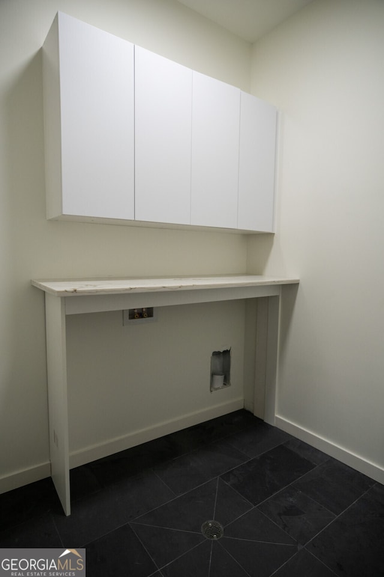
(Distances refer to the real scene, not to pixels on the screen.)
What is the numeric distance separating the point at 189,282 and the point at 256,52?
1.80m

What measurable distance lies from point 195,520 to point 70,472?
29.1 inches

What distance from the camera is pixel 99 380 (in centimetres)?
184

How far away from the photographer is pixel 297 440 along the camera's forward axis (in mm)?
2111

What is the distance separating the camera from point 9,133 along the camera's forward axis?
4.96 feet

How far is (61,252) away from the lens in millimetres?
1684

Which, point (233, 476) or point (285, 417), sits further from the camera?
point (285, 417)

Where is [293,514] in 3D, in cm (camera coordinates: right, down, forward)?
(46, 102, 149)

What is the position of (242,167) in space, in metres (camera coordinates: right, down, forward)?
(0.31, -0.74, 2.00)

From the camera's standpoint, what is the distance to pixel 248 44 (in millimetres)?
2328

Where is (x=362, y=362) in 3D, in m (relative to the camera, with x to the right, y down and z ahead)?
(0.94, 0.41, 1.81)

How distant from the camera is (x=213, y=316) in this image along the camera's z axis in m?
2.32

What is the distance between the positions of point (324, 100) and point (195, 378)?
6.26 feet

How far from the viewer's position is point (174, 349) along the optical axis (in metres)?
2.13

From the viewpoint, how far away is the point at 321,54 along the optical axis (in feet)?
6.28

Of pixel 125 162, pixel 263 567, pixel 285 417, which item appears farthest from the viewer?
pixel 285 417

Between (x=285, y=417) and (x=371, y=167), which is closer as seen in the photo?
(x=371, y=167)

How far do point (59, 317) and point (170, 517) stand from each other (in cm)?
101

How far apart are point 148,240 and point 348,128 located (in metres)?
1.28

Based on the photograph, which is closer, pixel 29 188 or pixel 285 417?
pixel 29 188

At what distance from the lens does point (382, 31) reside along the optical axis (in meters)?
1.63

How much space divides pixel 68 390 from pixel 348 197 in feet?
6.09

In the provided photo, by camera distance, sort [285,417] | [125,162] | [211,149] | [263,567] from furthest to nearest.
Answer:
[285,417]
[211,149]
[125,162]
[263,567]
